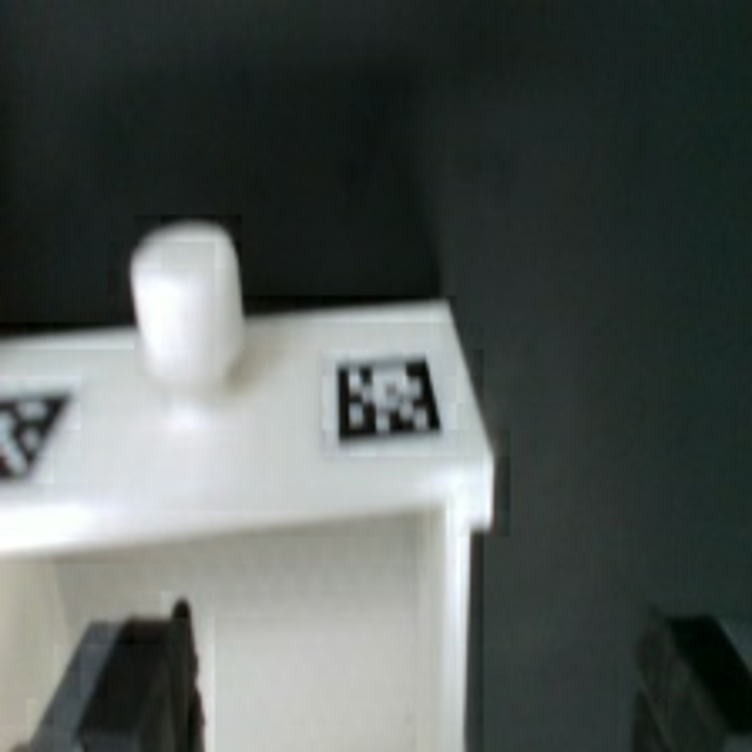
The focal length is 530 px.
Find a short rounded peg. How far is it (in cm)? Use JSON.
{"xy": [186, 303], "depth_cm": 9.2}
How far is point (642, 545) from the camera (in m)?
0.156
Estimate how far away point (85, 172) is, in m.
0.118
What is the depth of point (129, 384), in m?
0.108
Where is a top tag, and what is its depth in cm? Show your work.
Pixel: (394, 397)
Opposite edges: (341, 401), (431, 394)
Apparent size = √((431 − 341)² + (401 − 394)²) = 90 px
Real size ≈ 1.8 cm
Distance = focal length × real size ÷ apparent size = 530 × 1.8 ÷ 90 = 10.6 cm
